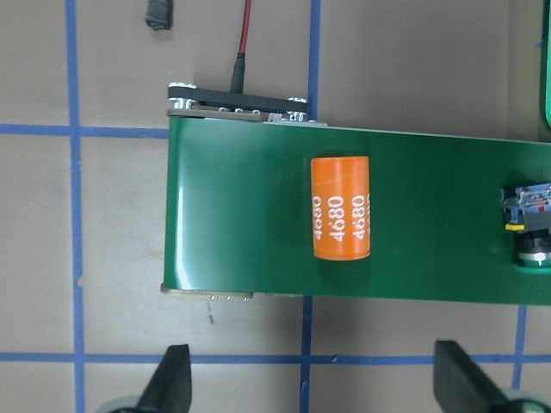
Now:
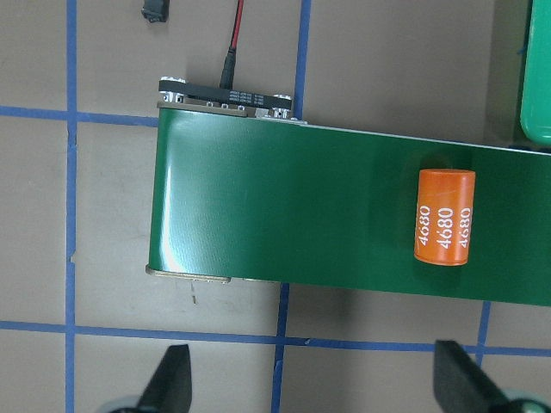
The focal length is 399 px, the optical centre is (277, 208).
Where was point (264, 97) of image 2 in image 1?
[278, 101]
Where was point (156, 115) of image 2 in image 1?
[164, 126]
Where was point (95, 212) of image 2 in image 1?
[103, 232]
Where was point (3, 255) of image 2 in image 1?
[6, 282]
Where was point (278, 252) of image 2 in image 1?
[302, 263]
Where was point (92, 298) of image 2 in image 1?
[102, 324]
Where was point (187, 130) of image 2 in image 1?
[199, 138]
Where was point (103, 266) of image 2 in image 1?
[113, 288]
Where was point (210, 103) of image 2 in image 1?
[223, 109]
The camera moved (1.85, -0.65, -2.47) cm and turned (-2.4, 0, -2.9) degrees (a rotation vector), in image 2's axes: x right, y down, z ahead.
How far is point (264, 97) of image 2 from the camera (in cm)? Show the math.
In image 1: (278, 101)
Lens distortion: small
With the camera's turn undone = (278, 101) rotated by (2.4, 0, 2.9) degrees = (284, 83)
Parallax in x = 284 − 264 = 20 px
Pixels from centre = 284 − 277 = 7 px
Depth = (focal length × move right − pixels from centre × move ahead) / parallax = (399 × 1.85 − 7 × (-2.47)) / 20 = (738.15 − (-17.29)) / 20 = 755.44 / 20 = 37.8 cm
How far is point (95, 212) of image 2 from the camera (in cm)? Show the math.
In image 1: (103, 232)
Lens distortion: small
With the camera's turn undone = (103, 232) rotated by (2.4, 0, 2.9) degrees = (103, 206)
Parallax in x = 103 − 95 = 8 px, too small to triangulate
Depth by eye ≈ 43.7 cm
